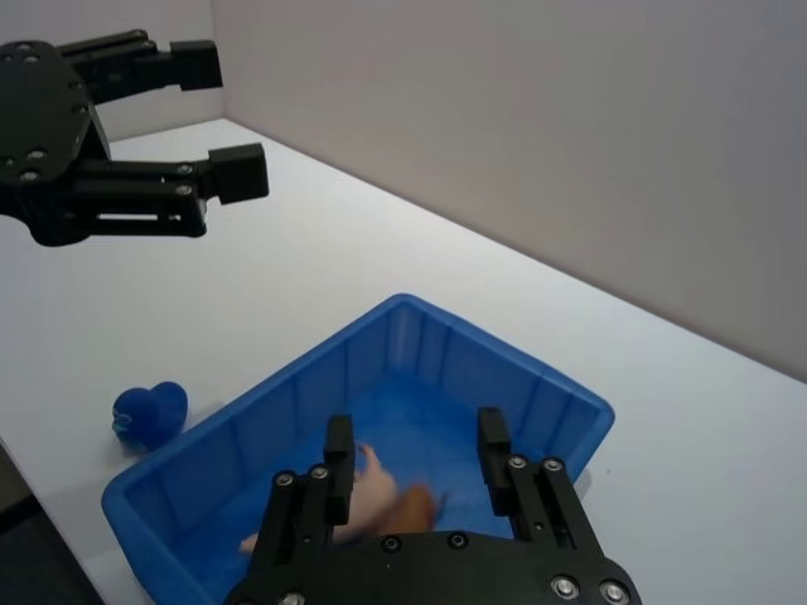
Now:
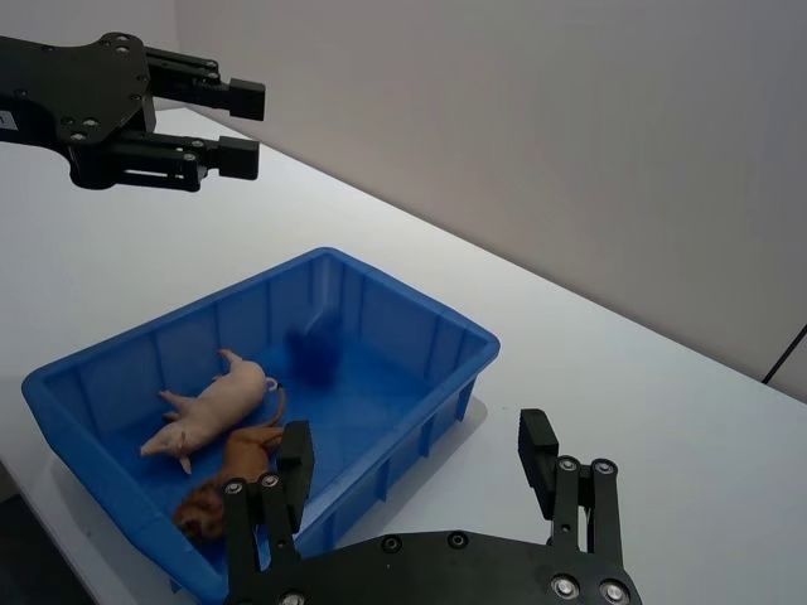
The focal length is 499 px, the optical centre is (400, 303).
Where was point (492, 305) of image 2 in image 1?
[576, 339]
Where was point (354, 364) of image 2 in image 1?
[440, 424]
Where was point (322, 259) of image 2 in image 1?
[399, 308]
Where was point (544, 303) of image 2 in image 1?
[631, 332]
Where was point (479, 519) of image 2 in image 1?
out of view
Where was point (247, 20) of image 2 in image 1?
[286, 28]
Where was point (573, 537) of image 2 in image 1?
on the gripper
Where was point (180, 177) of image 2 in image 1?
moved
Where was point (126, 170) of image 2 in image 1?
moved
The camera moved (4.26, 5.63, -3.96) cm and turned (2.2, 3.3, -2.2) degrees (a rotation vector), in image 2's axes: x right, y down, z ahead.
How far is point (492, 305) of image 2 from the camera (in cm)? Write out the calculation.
Same point in image 1: (576, 339)
Lens distortion: small
With the camera's turn undone = (576, 339) rotated by (-2.2, -3.3, 2.2) degrees = (543, 364)
Shift in y = 364 - 305 = 59 px
Pixels from centre = 364 - 303 = 61 px
Depth = (focal length * move down - pixels from centre * move ahead) / shift = (499 * 5.63 - 61 * (-3.96)) / 59 = (2809.37 - (-241.56)) / 59 = 3050.93 / 59 = 51.7 cm
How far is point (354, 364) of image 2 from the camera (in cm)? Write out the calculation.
Same point in image 1: (440, 424)
Lens distortion: small
With the camera's turn undone = (440, 424) rotated by (-2.2, -3.3, 2.2) degrees = (406, 445)
Shift in y = 445 - 364 = 81 px
Pixels from centre = 445 - 303 = 142 px
Depth = (focal length * move down - pixels from centre * move ahead) / shift = (499 * 5.63 - 142 * (-3.96)) / 81 = (2809.37 - (-562.32)) / 81 = 3371.69 / 81 = 41.6 cm
